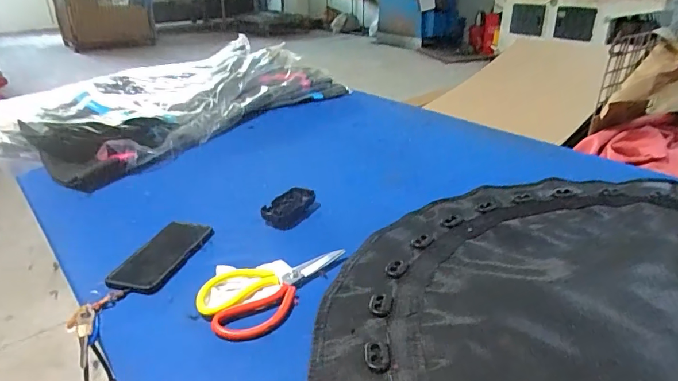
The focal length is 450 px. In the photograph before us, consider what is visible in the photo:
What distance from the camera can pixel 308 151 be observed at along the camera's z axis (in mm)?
1319

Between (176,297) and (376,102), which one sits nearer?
(176,297)

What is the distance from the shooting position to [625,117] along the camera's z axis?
151.3 cm

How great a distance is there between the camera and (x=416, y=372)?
0.468 metres

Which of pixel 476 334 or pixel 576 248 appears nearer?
pixel 476 334

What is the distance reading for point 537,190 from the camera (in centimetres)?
85.8

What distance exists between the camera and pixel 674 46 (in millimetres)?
1463

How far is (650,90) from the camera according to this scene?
1399 mm

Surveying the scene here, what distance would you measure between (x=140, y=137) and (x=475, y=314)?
2.641 feet

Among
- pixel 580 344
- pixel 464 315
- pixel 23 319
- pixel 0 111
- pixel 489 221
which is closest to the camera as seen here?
pixel 580 344

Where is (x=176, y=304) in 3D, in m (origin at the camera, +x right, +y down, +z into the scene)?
(-0.208, 0.147, 0.577)

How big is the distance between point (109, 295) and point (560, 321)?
55.7cm

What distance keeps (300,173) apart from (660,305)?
0.961 metres

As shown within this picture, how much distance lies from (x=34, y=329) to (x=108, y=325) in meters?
1.382

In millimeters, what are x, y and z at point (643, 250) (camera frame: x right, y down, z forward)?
(436, 86, 645)

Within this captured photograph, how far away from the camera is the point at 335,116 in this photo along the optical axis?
4.422 feet

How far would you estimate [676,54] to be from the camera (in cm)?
144.6

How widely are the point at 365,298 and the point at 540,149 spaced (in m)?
0.700

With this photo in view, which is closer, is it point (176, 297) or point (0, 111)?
point (176, 297)

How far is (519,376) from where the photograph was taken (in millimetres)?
457

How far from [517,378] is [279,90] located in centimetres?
114.7

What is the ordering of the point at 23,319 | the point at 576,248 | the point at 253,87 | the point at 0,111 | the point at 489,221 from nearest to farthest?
the point at 576,248
the point at 489,221
the point at 0,111
the point at 253,87
the point at 23,319

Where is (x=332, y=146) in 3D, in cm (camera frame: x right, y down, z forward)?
(-1.9, -13.0, 131.6)
